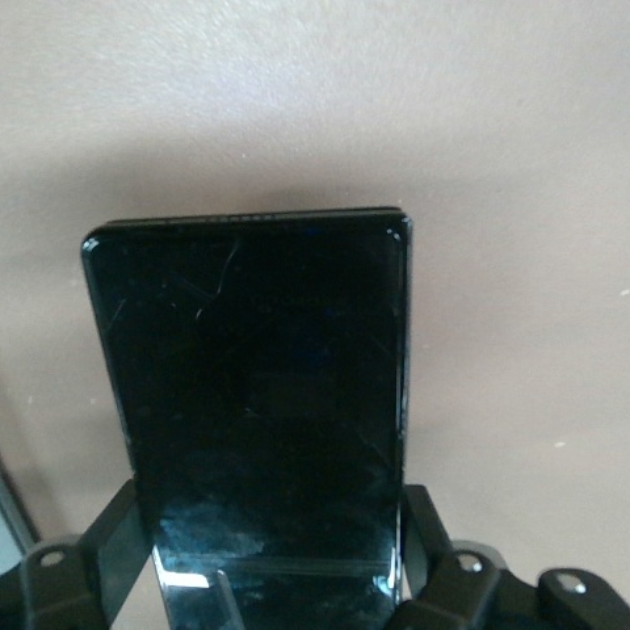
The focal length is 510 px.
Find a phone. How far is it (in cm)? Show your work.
Position in the image: (253, 328)
Edges: (122, 418), (404, 418)
Size in the image = 404 - 122 = 282 px
Physical size ~ 7.0 cm
Depth = focal length * physical size / size in the image = 510 * 7.0 / 282 = 12.7 cm
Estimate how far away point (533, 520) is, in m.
0.205
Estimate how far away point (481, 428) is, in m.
0.186
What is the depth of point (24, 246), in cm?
14.5
